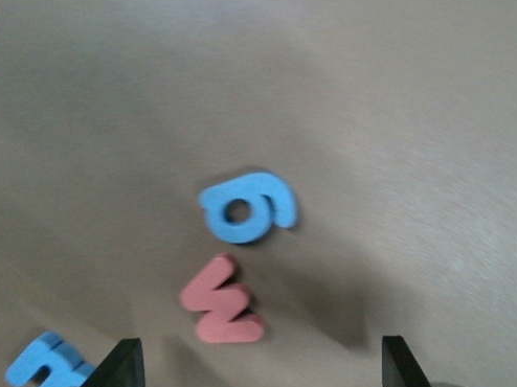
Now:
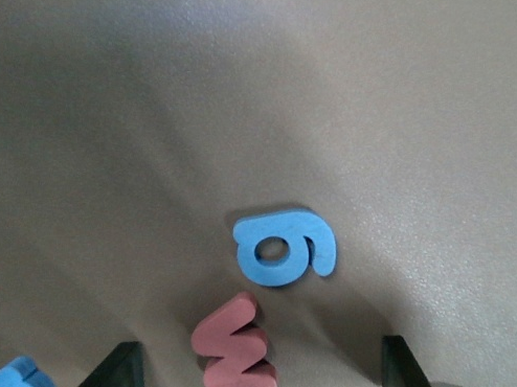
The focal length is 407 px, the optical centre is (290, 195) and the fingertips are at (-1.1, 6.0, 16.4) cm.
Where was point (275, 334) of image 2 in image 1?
[254, 284]
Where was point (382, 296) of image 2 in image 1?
[349, 246]
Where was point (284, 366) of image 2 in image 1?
[267, 313]
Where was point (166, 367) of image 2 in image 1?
[167, 325]
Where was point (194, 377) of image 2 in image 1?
[189, 330]
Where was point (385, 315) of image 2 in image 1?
[356, 266]
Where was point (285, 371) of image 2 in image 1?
[269, 317]
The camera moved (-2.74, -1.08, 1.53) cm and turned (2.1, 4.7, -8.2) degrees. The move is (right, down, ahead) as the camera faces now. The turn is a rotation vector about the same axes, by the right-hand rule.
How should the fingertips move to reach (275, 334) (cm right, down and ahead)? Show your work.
Same point in image 1: (254, 284)
Lens distortion: small
Without the rotation = (254, 284) rotated by (-2.1, -4.7, 8.2) degrees = (206, 292)
Disparity in x = 206 - 275 = -69 px
Pixels from centre = 206 - 290 = -84 px
Depth = (focal length * move right - pixels from centre * move ahead) / disparity = (407 * (-2.74) - (-84) * 1.53) / (-69) = (-1115.18 - (-128.52)) / (-69) = -986.66 / (-69) = 14.3 cm
Right of the camera = (x - centre x) * depth / focal length = (275 - 290) * 14.3 / 407 = -0.5 cm
Down from the camera = (y - centre y) * depth / focal length = (334 - 195) * 14.3 / 407 = 4.9 cm
Offset = (right, down, depth) - fingertips = (-0.5, 4.9, 14.3) - (-1.1, 6.0, 16.4) = (0.6, -1.1, -2.1) cm
Between the fingers? maybe
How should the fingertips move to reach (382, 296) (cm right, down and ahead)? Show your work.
Same point in image 1: (349, 246)
Lens distortion: small
Without the rotation = (349, 246) rotated by (-2.1, -4.7, 8.2) degrees = (307, 266)
Disparity in x = 307 - 382 = -75 px
Pixels from centre = 307 - 290 = 17 px
Depth = (focal length * move right - pixels from centre * move ahead) / disparity = (407 * (-2.74) - 17 * 1.53) / (-75) = (-1115.18 - 26.01) / (-75) = -1141.19 / (-75) = 15.2 cm
Right of the camera = (x - centre x) * depth / focal length = (382 - 290) * 15.2 / 407 = 3.4 cm
Down from the camera = (y - centre y) * depth / focal length = (296 - 195) * 15.2 / 407 = 3.8 cm
Offset = (right, down, depth) - fingertips = (3.4, 3.8, 15.2) - (-1.1, 6.0, 16.4) = (4.5, -2.2, -1.2) cm
Between the fingers? no
